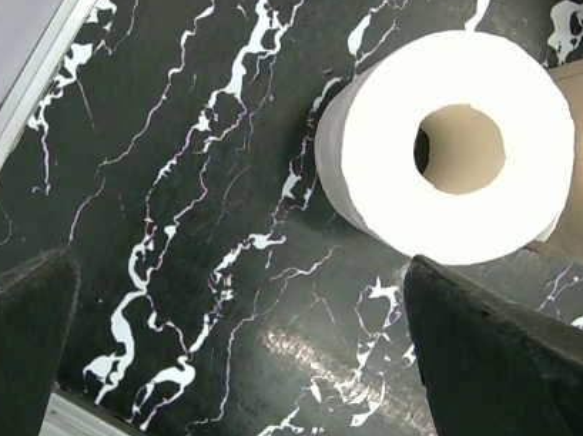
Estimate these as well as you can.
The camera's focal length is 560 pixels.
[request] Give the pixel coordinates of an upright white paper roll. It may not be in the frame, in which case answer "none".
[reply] (446,153)
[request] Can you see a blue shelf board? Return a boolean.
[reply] False
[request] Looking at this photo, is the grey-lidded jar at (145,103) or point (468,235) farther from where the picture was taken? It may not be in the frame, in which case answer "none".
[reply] none
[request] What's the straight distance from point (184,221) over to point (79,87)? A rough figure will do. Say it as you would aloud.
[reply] One hundred five millimetres
